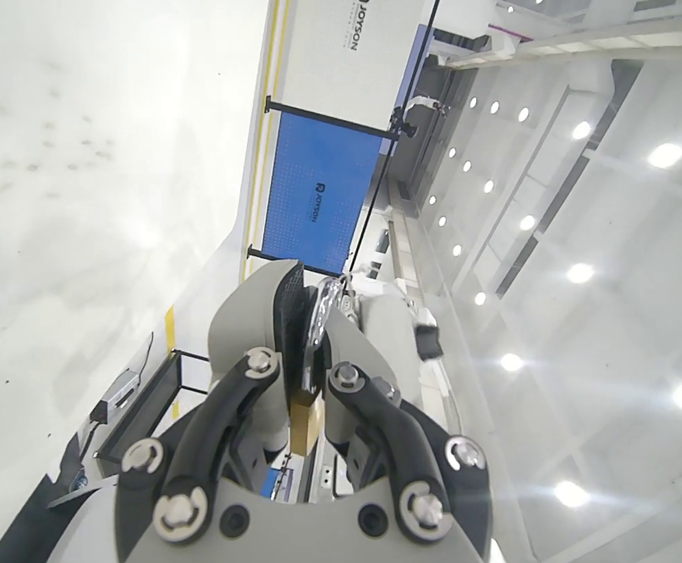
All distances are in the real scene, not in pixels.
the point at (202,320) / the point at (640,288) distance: 8.7 m
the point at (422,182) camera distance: 12.7 m
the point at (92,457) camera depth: 1.5 m
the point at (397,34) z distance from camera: 2.5 m
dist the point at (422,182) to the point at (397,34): 10.7 m
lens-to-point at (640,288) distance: 7.1 m
